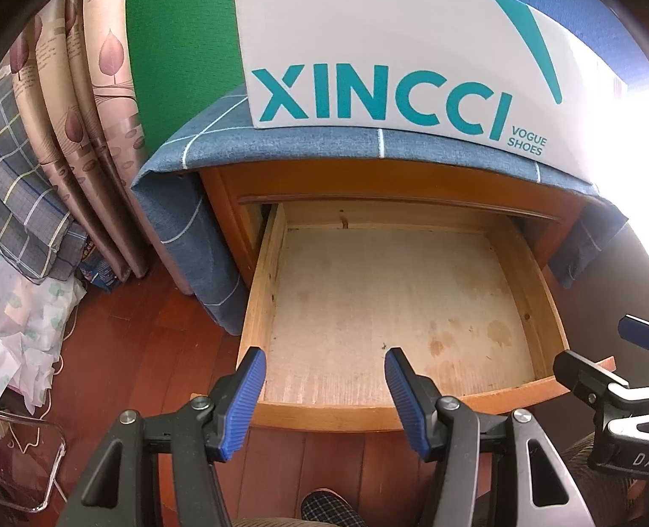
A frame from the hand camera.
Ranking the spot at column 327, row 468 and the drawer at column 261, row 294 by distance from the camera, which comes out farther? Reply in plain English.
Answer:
Between the spot at column 327, row 468 and the drawer at column 261, row 294, the more distant from the lens is the spot at column 327, row 468.
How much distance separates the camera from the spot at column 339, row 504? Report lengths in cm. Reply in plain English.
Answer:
From the viewpoint of this photo, the spot at column 339, row 504 is 29.8 cm away.
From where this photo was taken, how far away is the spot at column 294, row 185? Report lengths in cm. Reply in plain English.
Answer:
The picture puts the spot at column 294, row 185 at a depth of 23.3 cm.
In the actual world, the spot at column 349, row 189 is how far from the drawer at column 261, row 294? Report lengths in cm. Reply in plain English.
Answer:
A string stretched from the spot at column 349, row 189 to the drawer at column 261, row 294 would measure 13.9 cm.
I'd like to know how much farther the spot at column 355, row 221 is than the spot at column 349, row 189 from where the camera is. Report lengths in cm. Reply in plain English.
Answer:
The extra depth of the spot at column 355, row 221 over the spot at column 349, row 189 is 17.1 cm.
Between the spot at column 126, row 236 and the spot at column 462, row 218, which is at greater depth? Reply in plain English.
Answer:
When the spot at column 126, row 236 and the spot at column 462, row 218 are compared by camera distance, the farther is the spot at column 126, row 236.
